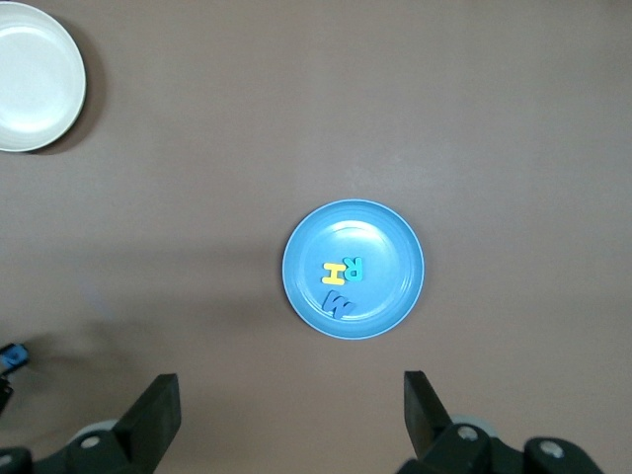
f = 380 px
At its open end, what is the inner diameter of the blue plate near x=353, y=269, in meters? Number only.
0.187
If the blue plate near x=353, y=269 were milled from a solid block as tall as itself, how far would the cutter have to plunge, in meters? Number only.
0.016
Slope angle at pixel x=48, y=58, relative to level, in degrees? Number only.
3
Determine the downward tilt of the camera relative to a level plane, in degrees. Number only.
87
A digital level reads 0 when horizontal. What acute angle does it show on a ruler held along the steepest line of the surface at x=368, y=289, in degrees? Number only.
1
